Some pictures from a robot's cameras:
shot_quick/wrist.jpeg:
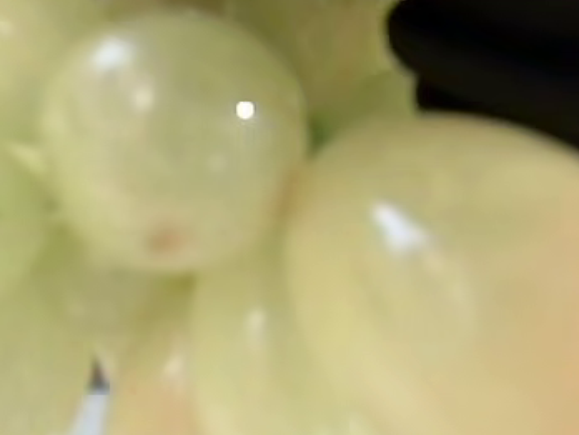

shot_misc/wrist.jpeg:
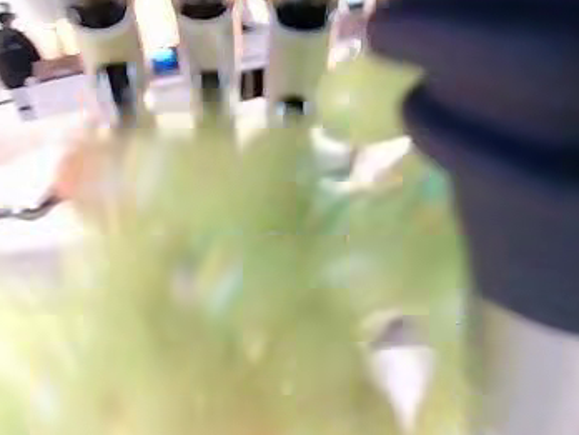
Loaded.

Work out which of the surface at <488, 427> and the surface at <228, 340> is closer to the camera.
the surface at <488, 427>
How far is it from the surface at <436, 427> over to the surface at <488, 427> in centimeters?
3.5 centimetres
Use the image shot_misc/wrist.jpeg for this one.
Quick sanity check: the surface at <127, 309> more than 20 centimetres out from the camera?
nope
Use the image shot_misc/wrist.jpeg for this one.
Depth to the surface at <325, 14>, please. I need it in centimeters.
12.6 centimetres
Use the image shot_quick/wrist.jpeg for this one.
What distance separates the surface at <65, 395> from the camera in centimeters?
8.5 centimetres
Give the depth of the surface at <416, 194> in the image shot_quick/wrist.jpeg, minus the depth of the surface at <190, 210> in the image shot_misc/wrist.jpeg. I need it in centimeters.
-5.3 centimetres
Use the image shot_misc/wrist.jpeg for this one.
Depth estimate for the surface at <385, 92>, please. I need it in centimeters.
11.3 centimetres
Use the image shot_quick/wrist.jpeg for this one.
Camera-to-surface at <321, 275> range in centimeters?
7.3 centimetres
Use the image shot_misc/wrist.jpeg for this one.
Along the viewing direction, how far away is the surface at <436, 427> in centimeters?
12.0 centimetres
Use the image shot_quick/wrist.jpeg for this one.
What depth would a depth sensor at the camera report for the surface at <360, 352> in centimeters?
7.3 centimetres
